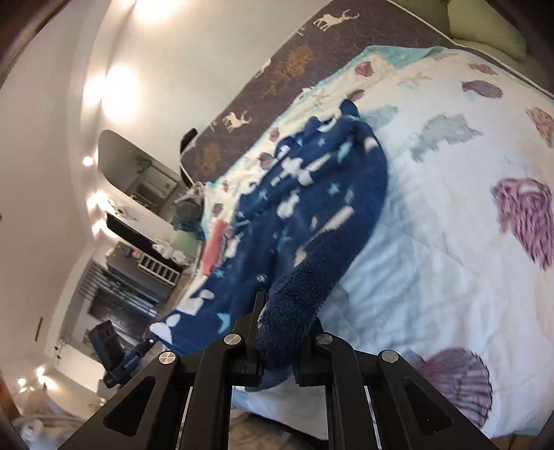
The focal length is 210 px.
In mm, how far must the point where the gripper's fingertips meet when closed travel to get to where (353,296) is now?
100

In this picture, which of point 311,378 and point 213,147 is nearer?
point 311,378

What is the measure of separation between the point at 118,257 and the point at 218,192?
350.7 cm

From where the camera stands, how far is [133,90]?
1.150m

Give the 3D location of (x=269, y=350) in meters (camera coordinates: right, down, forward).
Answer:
(-0.004, 0.039, 0.071)

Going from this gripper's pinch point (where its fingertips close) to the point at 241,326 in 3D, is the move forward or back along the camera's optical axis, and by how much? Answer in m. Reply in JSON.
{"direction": "back", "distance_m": 0.044}

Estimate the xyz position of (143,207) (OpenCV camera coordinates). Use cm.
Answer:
(-201.9, -53.0, 268.1)

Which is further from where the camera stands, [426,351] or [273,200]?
[273,200]

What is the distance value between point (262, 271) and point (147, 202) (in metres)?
3.666

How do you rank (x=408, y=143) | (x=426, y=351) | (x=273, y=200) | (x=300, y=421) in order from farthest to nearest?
(x=273, y=200) → (x=408, y=143) → (x=300, y=421) → (x=426, y=351)

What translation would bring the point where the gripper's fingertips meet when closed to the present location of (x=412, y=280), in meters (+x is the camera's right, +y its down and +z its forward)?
(0.111, -0.005, 0.025)

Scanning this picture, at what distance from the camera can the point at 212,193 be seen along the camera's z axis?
4.529ft

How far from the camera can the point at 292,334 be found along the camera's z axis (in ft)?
0.244

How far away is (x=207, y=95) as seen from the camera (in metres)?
1.231

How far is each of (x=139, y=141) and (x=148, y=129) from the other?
8.47 inches

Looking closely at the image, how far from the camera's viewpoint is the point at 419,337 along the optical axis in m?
0.125

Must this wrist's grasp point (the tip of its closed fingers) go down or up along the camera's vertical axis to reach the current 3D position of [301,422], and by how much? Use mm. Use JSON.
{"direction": "down", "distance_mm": 156}

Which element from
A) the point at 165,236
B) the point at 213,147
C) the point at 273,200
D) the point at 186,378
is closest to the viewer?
the point at 186,378

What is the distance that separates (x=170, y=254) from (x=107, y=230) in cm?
185.2

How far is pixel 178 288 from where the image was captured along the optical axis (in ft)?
11.833

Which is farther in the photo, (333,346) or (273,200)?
(273,200)

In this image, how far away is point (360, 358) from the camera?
6.6 cm

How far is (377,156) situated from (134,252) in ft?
14.641

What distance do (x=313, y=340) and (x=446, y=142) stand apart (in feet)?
0.923

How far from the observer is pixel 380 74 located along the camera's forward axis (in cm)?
56.7

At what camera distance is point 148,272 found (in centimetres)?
363.7

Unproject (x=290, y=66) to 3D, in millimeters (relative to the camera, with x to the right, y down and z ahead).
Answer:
(61, -981, 883)
